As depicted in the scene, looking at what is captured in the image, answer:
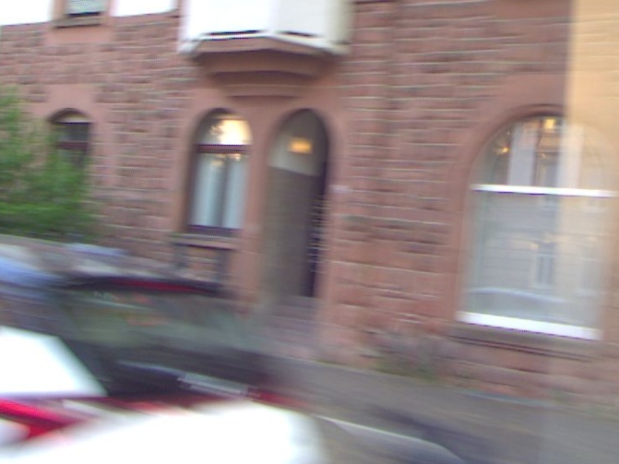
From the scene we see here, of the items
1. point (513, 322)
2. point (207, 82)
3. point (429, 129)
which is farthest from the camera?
point (207, 82)

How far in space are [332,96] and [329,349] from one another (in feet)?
12.0

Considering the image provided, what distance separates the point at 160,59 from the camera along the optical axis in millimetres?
16492

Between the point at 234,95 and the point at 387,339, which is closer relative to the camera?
the point at 387,339

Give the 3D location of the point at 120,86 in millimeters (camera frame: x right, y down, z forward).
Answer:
(-3333, -2499, 17140)

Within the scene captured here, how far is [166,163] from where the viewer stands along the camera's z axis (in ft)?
52.4

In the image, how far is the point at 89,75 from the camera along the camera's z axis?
17.6m

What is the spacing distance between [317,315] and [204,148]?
134 inches

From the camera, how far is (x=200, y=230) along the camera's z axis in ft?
51.5

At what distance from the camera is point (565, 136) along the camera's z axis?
12380 millimetres

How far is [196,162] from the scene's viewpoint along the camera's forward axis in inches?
624

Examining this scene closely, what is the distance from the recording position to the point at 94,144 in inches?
685

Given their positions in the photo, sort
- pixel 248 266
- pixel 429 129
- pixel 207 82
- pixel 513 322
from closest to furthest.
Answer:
pixel 513 322
pixel 429 129
pixel 248 266
pixel 207 82

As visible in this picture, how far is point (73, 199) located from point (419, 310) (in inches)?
273

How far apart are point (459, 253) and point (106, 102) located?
790 centimetres

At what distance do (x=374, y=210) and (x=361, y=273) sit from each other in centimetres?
90

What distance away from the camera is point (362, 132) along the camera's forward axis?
534 inches

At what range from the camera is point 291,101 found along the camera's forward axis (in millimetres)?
14331

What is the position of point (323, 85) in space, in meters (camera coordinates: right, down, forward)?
(0.24, -2.13, 14.04)

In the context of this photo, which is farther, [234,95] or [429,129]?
[234,95]

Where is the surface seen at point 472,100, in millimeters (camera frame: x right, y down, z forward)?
(2282, -1758, 12564)

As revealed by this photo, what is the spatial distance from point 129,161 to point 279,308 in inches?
154

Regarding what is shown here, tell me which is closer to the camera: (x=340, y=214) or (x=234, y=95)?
(x=340, y=214)
